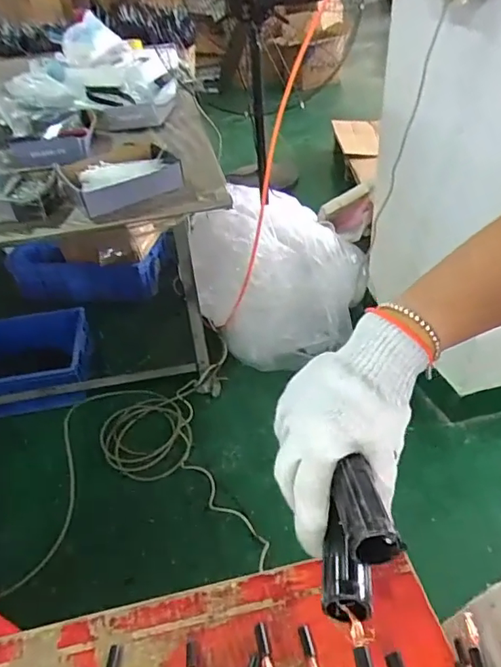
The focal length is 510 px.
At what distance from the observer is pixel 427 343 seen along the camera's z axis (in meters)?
0.36

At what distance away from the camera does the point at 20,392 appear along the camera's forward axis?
1.64 m

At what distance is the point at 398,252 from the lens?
164.3cm

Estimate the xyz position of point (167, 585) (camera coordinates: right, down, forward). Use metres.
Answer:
(-0.208, 0.631, 1.284)

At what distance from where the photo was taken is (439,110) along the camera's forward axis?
1213 mm

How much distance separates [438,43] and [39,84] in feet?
4.03

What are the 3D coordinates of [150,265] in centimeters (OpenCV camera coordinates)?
(-40.2, -27.6, 206.4)

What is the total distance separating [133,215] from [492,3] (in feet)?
2.76

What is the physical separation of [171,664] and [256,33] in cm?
170.2

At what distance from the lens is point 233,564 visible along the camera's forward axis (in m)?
1.30

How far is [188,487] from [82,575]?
335mm

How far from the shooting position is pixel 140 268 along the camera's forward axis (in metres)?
2.05

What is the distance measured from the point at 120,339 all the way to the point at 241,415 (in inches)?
28.97

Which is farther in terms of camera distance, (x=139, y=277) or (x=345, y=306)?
(x=139, y=277)

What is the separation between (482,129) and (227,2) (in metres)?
0.83

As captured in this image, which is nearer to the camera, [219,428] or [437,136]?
[437,136]

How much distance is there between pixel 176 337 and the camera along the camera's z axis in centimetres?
214.4

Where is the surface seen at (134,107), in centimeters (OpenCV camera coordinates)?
(-35.3, -68.6, 155.5)

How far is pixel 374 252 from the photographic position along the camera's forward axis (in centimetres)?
164.1

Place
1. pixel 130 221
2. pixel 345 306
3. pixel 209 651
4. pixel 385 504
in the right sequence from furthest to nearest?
1. pixel 345 306
2. pixel 130 221
3. pixel 209 651
4. pixel 385 504

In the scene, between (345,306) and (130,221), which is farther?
(345,306)

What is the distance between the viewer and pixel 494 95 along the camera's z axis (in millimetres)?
1232

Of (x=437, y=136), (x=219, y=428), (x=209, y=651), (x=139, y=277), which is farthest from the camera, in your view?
(x=139, y=277)
